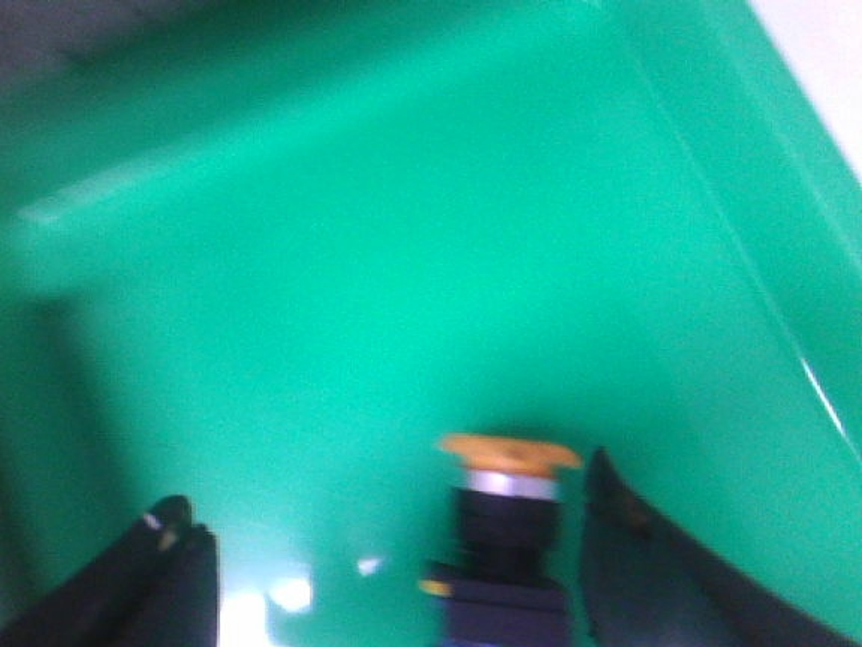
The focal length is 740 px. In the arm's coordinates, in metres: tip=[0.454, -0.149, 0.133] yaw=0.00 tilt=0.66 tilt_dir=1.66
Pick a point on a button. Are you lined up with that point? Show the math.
Button: at (505, 562)
Spot straight below the gripper: (421, 557)
Gap right in the image ≈ 0.023 m
Gap up in the image ≈ -0.002 m
Image right, in the arm's axes = (cos(yaw), sin(yaw)) = (cos(0.00), sin(0.00)) = (1.000, 0.000)
Image up, in the arm's axes = (-sin(yaw), cos(yaw)) = (0.000, 1.000)
Move = gap right * image right + gap up * image up = 0.023 * (1.000, 0.000) + (-0.002) * (0.000, 1.000) = (0.023, -0.002) m
New position = tip + move = (0.454, -0.149) + (0.023, -0.002) = (0.477, -0.151) m
Distance to move = sqrt(0.023^2 + (-0.002)^2) = 0.023 m
Lined up (within 0.02 m)? 0.023 >= 0.02, so no
